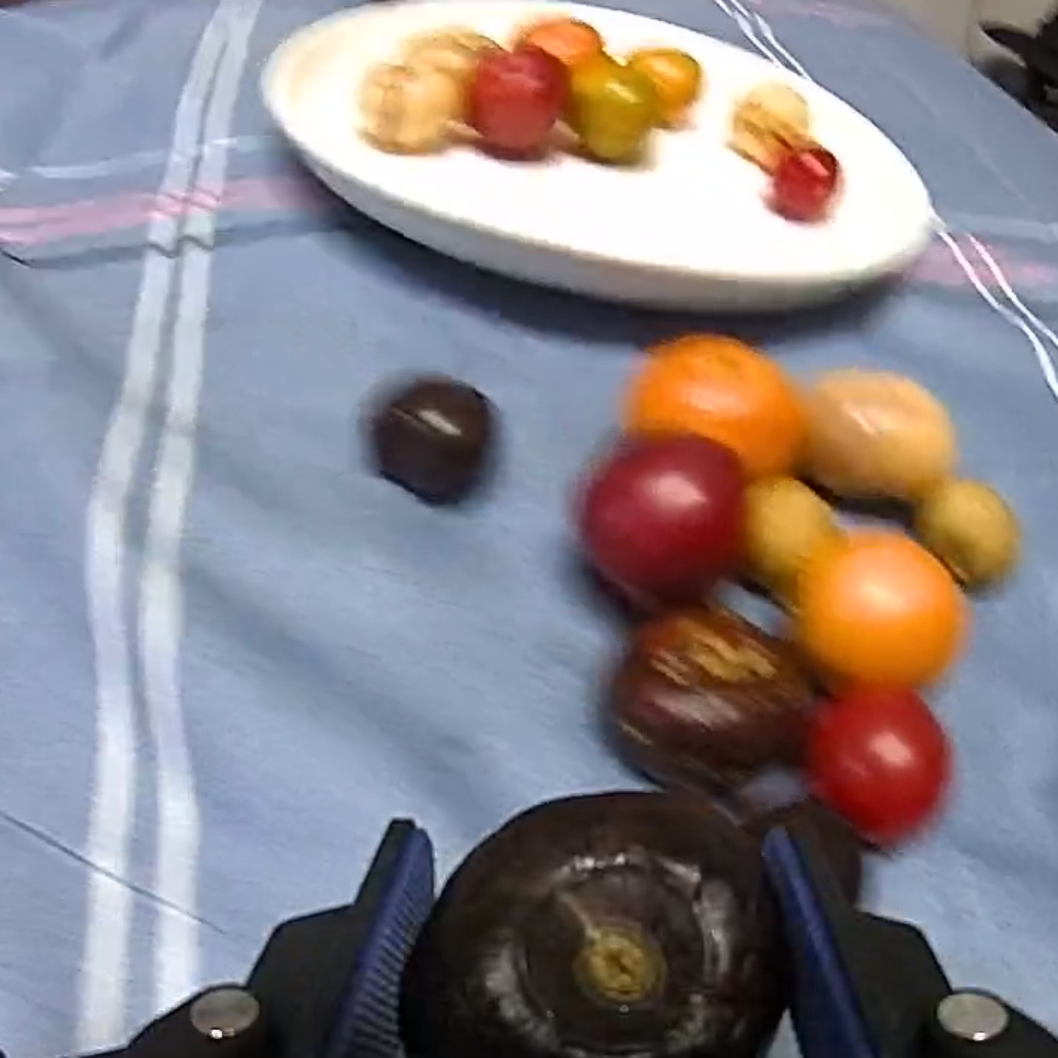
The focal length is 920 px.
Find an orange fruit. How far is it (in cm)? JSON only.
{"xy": [723, 389], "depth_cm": 21.2}
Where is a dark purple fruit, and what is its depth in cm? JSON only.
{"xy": [432, 429], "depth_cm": 20.3}
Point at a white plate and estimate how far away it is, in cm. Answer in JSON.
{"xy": [681, 228], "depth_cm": 31.0}
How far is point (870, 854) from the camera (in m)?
0.175
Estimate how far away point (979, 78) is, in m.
0.545
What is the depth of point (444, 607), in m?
0.192
